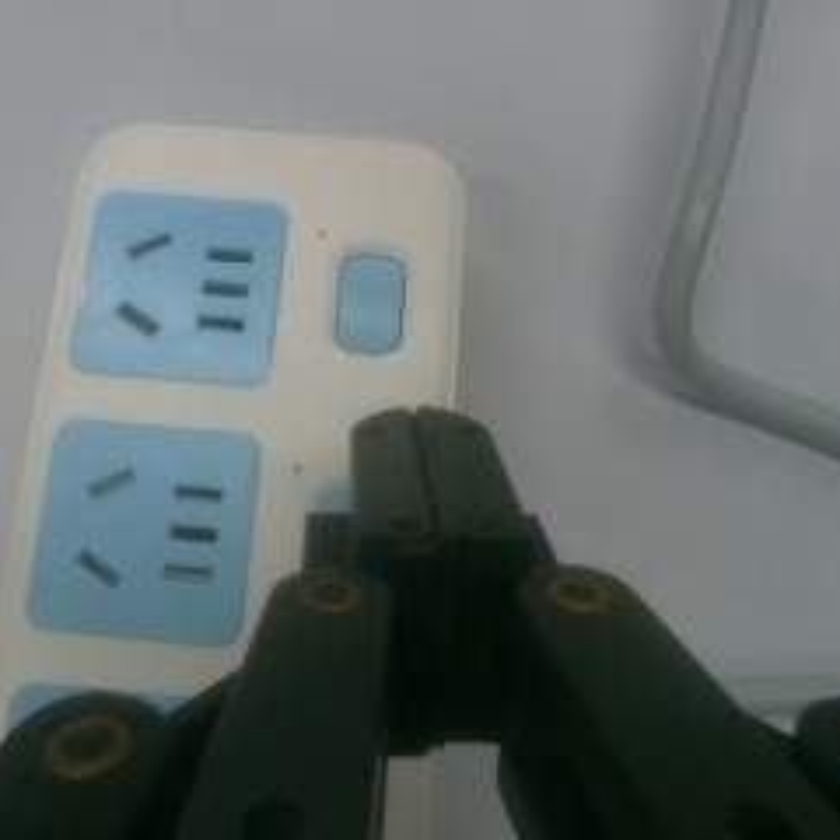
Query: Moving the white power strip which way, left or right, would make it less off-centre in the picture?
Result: right
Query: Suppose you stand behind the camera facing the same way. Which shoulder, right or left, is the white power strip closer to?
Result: left
